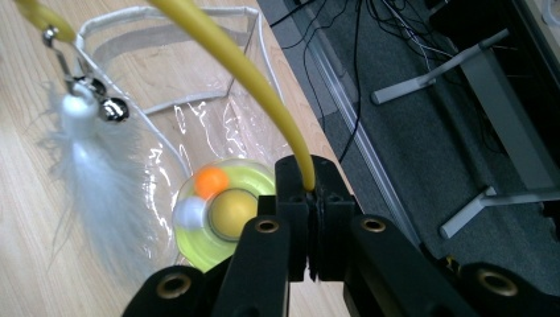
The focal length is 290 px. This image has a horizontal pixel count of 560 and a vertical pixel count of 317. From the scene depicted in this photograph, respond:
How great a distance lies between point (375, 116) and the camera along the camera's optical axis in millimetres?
1484

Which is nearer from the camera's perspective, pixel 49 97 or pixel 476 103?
pixel 49 97

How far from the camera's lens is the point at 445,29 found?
70.96 inches

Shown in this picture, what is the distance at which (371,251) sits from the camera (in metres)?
0.062

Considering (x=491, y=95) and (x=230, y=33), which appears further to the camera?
(x=491, y=95)

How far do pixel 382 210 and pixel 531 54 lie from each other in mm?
822

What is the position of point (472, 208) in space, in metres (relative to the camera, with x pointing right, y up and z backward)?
(1.055, -0.273, -1.562)

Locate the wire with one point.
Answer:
(251,73)

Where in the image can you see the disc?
(221, 214)

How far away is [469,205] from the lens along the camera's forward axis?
156.0 centimetres

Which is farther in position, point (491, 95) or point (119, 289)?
point (491, 95)

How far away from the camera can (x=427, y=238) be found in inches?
56.44

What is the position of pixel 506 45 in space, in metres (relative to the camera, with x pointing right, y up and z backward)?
(1.080, 0.537, -1.356)

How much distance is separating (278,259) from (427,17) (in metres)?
2.214

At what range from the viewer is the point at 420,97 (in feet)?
5.403

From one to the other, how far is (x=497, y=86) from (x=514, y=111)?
14.0 cm

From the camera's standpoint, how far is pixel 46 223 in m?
0.355

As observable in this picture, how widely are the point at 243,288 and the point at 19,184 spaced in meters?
0.438

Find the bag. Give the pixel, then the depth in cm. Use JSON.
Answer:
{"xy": [198, 99], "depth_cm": 46.0}

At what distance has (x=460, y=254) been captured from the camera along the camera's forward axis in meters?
1.495

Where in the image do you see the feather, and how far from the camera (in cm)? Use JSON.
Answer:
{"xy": [99, 172], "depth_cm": 38.0}
